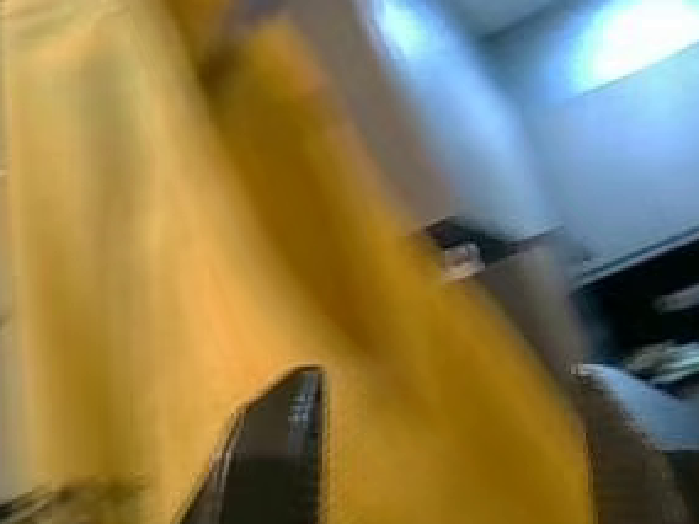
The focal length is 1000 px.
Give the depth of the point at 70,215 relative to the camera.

201 mm or so.

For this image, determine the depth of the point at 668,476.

It's roughly 84 mm from the lens.

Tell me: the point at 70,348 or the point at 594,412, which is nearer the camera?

The point at 594,412, by the look of it.

